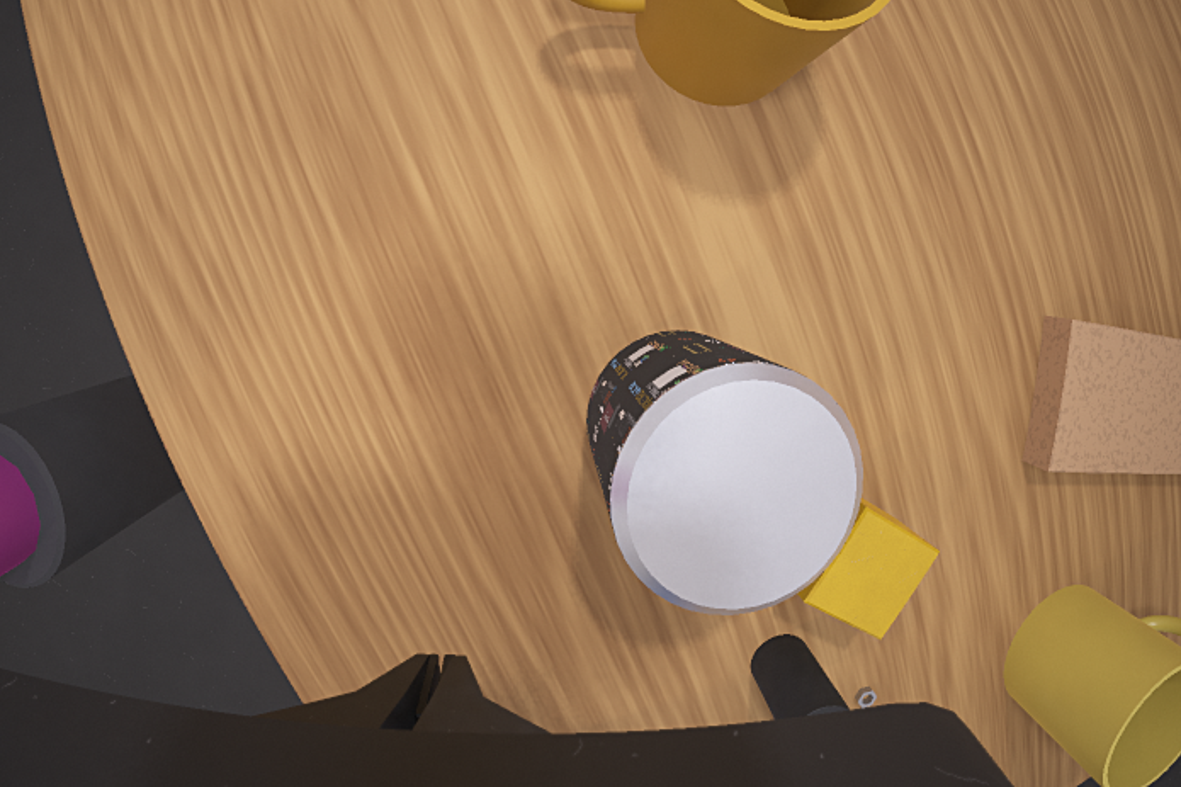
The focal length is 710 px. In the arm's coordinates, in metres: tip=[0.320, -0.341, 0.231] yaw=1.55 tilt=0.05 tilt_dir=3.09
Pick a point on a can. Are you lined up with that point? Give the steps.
Can: at (721, 471)
Where the gripper would land: (500, 427)
Gap right in the image ≈ 0.065 m
Gap up in the image ≈ 0.011 m, ignoring height (the point only appears below the landing spot because of the viewpoint)
Image right, in the arm's axes = (cos(yaw), sin(yaw)) = (cos(1.55), sin(1.55)) = (0.021, 1.000)
Image up, in the arm's axes = (-sin(yaw), cos(yaw)) = (-1.000, 0.021)
Move = gap right × image right + gap up × image up = 0.065 × (0.021, 1.000) + 0.011 × (-1.000, 0.021) = (-0.010, 0.065) m
Target = tip + move = (0.320, -0.341) + (-0.010, 0.065) = (0.310, -0.276) m
Length of the move = √((-0.010)² + 0.065²) = 0.066 m
Lined up (within 0.02 m)? 0.066 ≥ 0.02, so no
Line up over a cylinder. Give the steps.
Cylinder: at (794, 679)
Where the gripper would land: (500, 427)
Gap right in the image ≈ 0.125 m
Gap up in the image ≈ -0.105 m
Image right, in the arm's axes = (cos(yaw), sin(yaw)) = (cos(1.55), sin(1.55)) = (0.021, 1.000)
Image up, in the arm's axes = (-sin(yaw), cos(yaw)) = (-1.000, 0.021)
Move = gap right × image right + gap up × image up = 0.125 × (0.021, 1.000) + (-0.105) × (-1.000, 0.021) = (0.108, 0.123) m
Target = tip + move = (0.320, -0.341) + (0.108, 0.123) = (0.428, -0.218) m
Length of the move = √(0.108² + 0.123²) = 0.164 m
Lined up already (within 0.02 m)? 0.164 ≥ 0.02, so no
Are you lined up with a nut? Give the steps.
Nut: at (862, 694)
Where the gripper would land: (500, 427)
Gap right in the image ≈ 0.179 m
Gap up in the image ≈ -0.143 m
Image right, in the arm's axes = (cos(yaw), sin(yaw)) = (cos(1.55), sin(1.55)) = (0.021, 1.000)
Image up, in the arm's axes = (-sin(yaw), cos(yaw)) = (-1.000, 0.021)
Move = gap right × image right + gap up × image up = 0.179 × (0.021, 1.000) + (-0.143) × (-1.000, 0.021) = (0.147, 0.176) m
Target = tip + move = (0.320, -0.341) + (0.147, 0.176) = (0.467, -0.165) m
Length of the move = √(0.147² + 0.176²) = 0.229 m
Lined up (within 0.02 m)? 0.229 ≥ 0.02, so no
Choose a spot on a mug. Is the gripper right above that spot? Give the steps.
Mug: at (733, 31)
Where the gripper would land: (500, 427)
Gap right in the image ≈ 0.077 m
Gap up in the image ≈ 0.139 m
Image right, in the arm's axes = (cos(yaw), sin(yaw)) = (cos(1.55), sin(1.55)) = (0.021, 1.000)
Image up, in the arm's axes = (-sin(yaw), cos(yaw)) = (-1.000, 0.021)
Move = gap right × image right + gap up × image up = 0.077 × (0.021, 1.000) + 0.139 × (-1.000, 0.021) = (-0.137, 0.080) m
Target = tip + move = (0.320, -0.341) + (-0.137, 0.080) = (0.183, -0.261) m
Length of the move = √((-0.137)² + 0.080²) = 0.159 m
Lined up (within 0.02 m)? 0.159 ≥ 0.02, so no
